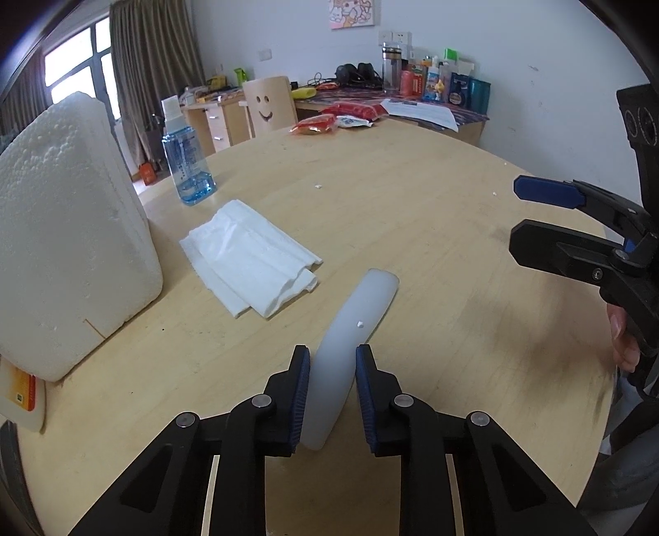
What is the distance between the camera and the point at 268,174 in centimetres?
27.3

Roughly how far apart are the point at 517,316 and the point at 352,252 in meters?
0.127

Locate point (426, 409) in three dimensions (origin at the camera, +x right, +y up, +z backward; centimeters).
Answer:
(3.1, -4.0, -7.2)

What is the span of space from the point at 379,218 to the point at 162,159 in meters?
3.111

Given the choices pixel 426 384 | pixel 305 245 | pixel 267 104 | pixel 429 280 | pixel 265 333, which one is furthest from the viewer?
pixel 267 104

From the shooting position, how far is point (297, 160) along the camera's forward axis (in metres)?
0.296

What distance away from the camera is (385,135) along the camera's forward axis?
0.365m

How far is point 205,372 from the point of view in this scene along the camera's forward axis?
0.125m

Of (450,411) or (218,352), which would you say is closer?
(450,411)

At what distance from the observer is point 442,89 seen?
663 millimetres

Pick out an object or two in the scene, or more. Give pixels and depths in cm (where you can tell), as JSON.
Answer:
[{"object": "blue liquid bottle", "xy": [187, 165], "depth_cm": 21.6}, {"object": "round wooden table", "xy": [445, 214], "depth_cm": 21.1}, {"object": "white foam box", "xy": [70, 231]}, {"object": "long white foam strip", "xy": [362, 305], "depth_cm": 14.1}, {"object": "folded white tissue", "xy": [247, 259], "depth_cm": 16.5}]

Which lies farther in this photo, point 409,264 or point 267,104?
point 267,104

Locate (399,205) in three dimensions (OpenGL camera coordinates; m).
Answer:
(0.063, 0.075, -0.220)

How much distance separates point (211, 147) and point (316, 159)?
2.200 m

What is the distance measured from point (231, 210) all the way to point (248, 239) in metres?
0.051

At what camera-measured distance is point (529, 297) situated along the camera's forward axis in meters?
0.146

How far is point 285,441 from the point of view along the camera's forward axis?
2.55 inches

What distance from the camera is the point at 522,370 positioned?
4.45 inches
